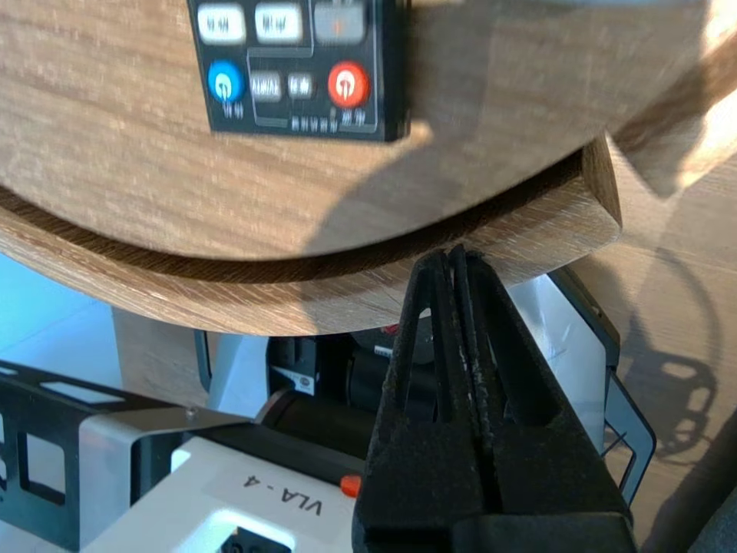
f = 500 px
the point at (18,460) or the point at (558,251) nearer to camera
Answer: the point at (558,251)
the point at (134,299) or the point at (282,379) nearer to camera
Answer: the point at (134,299)
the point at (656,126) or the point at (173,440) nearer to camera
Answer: the point at (656,126)
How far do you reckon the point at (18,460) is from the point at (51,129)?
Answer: 42.1 cm
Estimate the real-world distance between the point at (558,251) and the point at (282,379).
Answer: 54.3 cm
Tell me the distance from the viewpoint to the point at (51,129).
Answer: 15.9 cm
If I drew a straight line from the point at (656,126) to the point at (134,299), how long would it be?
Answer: 16.2 cm
